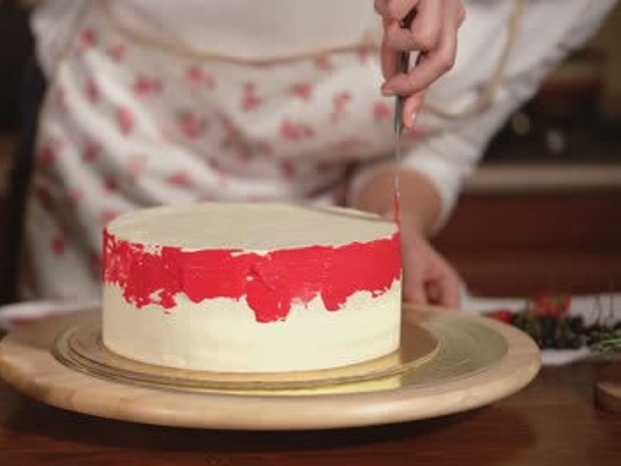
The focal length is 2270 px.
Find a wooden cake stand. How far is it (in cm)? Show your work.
Pixel: (277, 401)
Edge pixels: (7, 380), (537, 369)
Apparent size = sqrt((537 - 7)^2 + (380 - 369)^2) = 530 px
Physical size ≈ 35.2 cm
Distance from the camera = focal length * physical size / apparent size = 2270 * 35.2 / 530 = 150.8 cm
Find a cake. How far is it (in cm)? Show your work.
Pixel: (251, 288)
Edge pixels: (106, 285), (399, 288)
Apparent size = sqrt((399 - 106)^2 + (288 - 285)^2) = 293 px
Physical size ≈ 20.0 cm
Distance from the camera = focal length * physical size / apparent size = 2270 * 20.0 / 293 = 154.9 cm
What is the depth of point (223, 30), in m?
2.13
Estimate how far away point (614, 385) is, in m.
1.57
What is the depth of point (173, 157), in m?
2.21
